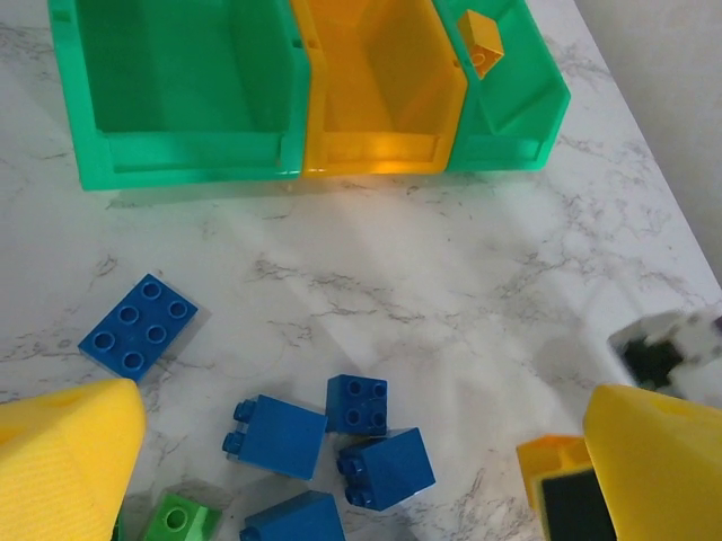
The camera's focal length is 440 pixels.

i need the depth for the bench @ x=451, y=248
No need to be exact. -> 36 cm
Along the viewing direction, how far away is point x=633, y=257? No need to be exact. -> 47 cm
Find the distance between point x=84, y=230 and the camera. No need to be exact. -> 24 cm
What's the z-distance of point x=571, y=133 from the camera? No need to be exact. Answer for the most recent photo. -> 50 cm
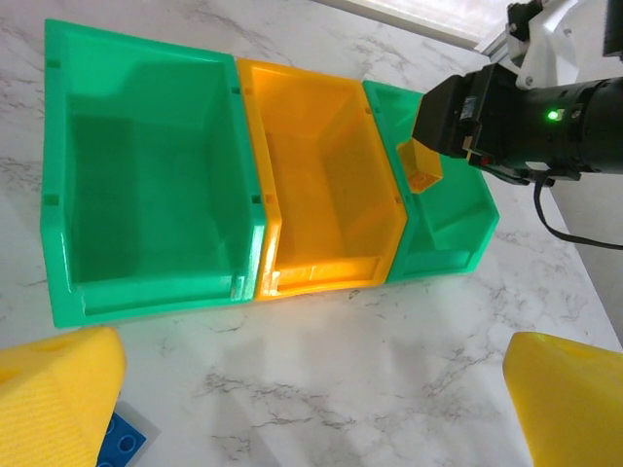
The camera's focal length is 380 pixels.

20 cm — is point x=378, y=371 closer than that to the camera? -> no
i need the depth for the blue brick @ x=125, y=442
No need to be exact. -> 22 cm
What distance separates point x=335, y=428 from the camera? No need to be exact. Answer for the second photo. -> 29 cm
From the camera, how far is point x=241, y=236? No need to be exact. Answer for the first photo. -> 28 cm
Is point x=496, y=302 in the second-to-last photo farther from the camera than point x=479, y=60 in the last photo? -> no
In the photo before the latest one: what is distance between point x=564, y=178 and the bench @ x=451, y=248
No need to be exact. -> 20 cm
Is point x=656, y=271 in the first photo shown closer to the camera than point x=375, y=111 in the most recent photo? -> no
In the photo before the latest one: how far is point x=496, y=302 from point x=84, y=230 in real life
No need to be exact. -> 29 cm
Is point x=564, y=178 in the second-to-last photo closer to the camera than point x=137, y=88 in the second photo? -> no
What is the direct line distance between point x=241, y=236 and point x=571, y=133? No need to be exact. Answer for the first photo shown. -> 41 cm
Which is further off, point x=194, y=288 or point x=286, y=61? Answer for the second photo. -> point x=286, y=61
